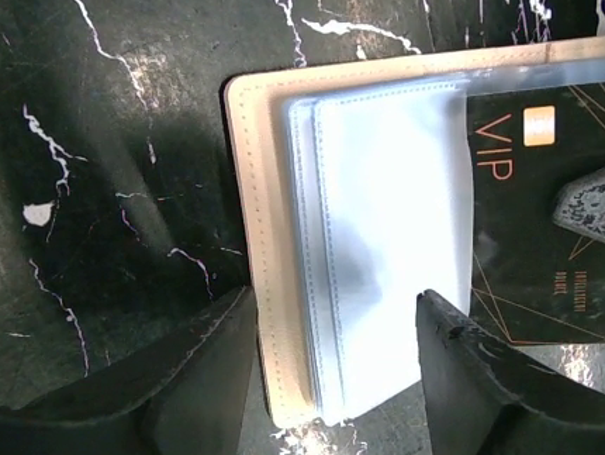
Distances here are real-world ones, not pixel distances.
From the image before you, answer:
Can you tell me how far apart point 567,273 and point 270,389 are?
98 mm

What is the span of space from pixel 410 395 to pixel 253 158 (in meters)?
0.103

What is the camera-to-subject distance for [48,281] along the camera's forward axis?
13.2cm

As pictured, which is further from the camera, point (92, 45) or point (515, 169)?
point (515, 169)

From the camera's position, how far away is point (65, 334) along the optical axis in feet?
0.447

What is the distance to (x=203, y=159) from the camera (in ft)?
0.455

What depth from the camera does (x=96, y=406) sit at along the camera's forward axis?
0.233ft

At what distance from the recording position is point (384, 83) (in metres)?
0.147

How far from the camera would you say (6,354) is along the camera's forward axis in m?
0.132

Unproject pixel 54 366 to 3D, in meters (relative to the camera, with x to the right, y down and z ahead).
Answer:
(-0.061, 0.034, 0.137)

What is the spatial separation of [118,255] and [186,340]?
0.139ft

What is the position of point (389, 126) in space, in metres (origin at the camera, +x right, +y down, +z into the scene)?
(0.023, -0.027, 0.147)

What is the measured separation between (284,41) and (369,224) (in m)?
0.053

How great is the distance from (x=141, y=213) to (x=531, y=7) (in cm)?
13.2

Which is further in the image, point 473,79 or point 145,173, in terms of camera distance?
point 473,79

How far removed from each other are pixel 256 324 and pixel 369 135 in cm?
6.0

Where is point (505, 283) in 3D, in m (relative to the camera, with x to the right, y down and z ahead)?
(0.065, 0.018, 0.171)

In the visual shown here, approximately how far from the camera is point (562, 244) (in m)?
0.164

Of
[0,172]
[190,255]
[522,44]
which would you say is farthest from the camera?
[522,44]

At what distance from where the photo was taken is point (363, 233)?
151 millimetres

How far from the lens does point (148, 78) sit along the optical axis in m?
0.129

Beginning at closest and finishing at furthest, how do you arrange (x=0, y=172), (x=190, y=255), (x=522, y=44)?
(x=0, y=172) → (x=190, y=255) → (x=522, y=44)

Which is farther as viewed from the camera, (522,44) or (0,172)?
(522,44)
